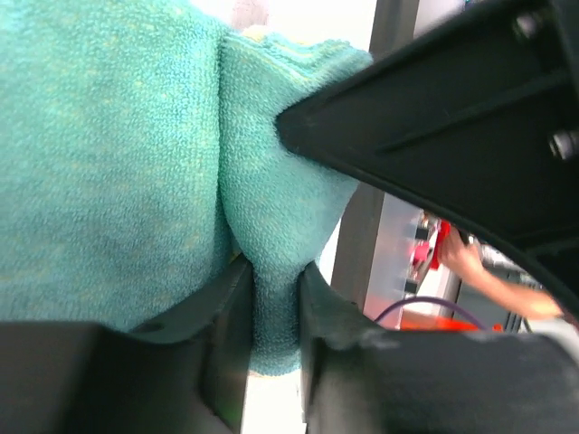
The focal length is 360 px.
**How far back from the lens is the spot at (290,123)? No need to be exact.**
It's about 12 cm away.

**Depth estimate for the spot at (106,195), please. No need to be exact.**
It's 9 cm away.

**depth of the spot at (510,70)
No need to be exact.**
About 9 cm.

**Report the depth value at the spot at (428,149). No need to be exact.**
It's about 10 cm away.

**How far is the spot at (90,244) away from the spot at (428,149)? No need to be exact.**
Close to 10 cm.

